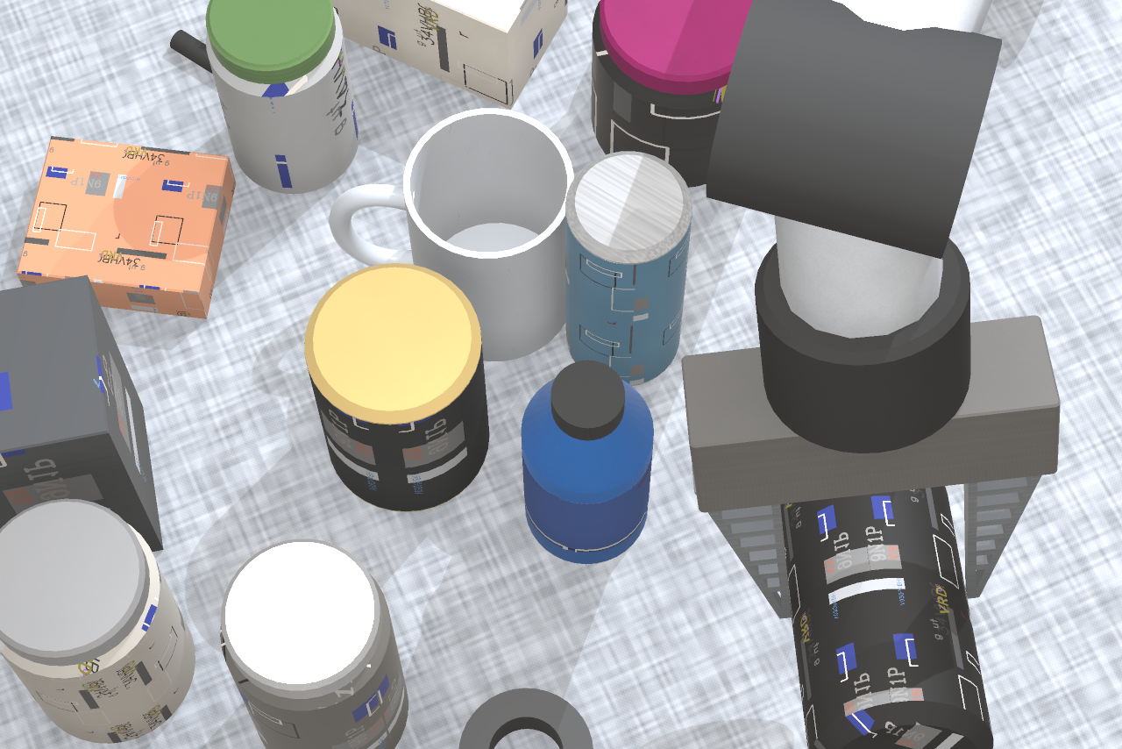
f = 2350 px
- What's the 3D distance the can @ (400, 385) to the jar @ (91, 622) (cm)? Roughly is fine.
- 16 cm
- Which is at a greater distance from the camera, point (772, 1) or the can @ (400, 385)?
- the can @ (400, 385)
- Of the jar @ (91, 622) and point (743, 7), which sits deeper in the scene?
- point (743, 7)
- Depth comparison between point (316, 611) and point (43, 251): which is farther?
- point (43, 251)
- distance from camera to point (194, 676) (cm)? Roughly is fine.
- 103 cm
